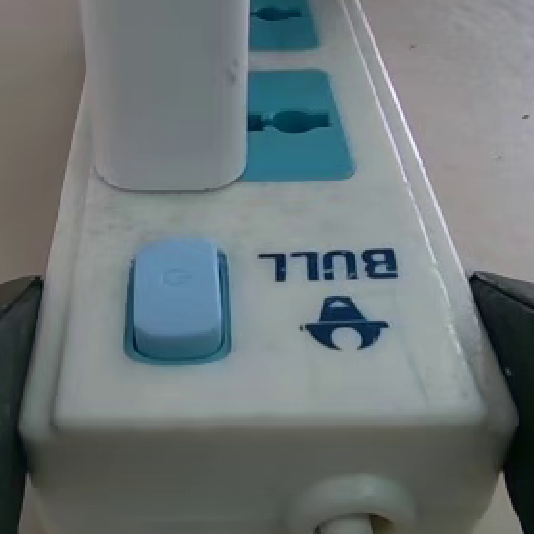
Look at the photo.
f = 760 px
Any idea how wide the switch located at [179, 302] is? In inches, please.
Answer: 0.5 inches
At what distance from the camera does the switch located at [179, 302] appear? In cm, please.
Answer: 9.4 centimetres
